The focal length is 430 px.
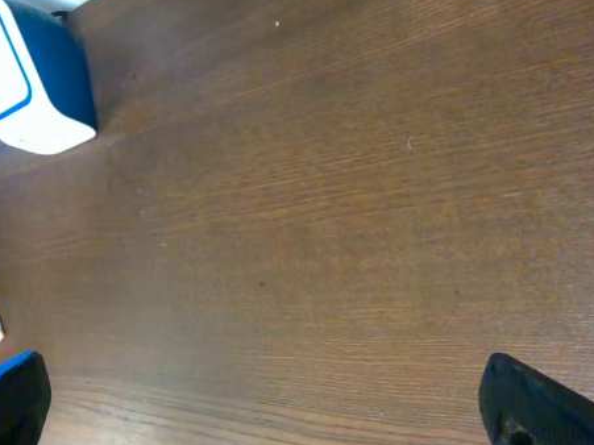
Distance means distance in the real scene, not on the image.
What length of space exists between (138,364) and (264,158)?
229 mm

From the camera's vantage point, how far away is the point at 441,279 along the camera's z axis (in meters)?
0.277

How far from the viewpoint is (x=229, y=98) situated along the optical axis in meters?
0.342

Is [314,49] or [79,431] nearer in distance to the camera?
[314,49]

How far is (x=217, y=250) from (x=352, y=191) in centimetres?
12.3

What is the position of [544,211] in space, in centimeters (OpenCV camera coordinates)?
(13.9, -0.6, 25.4)

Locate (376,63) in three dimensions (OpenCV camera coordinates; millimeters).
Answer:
(52, -107, 292)

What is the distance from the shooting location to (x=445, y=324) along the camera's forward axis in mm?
276

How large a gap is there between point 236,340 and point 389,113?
20.7cm

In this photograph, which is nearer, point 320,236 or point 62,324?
point 320,236

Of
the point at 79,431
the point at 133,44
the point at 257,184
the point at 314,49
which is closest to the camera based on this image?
the point at 314,49

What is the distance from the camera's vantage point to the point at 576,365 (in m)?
0.249

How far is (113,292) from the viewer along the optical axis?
40.3cm

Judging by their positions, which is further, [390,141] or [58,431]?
[58,431]

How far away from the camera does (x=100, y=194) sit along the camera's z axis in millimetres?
409

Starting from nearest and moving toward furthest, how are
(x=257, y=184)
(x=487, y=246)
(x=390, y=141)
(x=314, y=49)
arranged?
1. (x=487, y=246)
2. (x=390, y=141)
3. (x=314, y=49)
4. (x=257, y=184)

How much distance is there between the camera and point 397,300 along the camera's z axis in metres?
0.289

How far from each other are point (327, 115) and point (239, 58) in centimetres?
9.2

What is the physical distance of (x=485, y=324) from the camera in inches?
10.52

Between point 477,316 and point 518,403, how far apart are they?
0.197 meters

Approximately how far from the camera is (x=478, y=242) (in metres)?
0.268

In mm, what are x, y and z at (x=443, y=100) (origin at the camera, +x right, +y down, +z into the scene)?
(90, -76, 275)

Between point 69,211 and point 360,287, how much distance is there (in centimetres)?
31.7
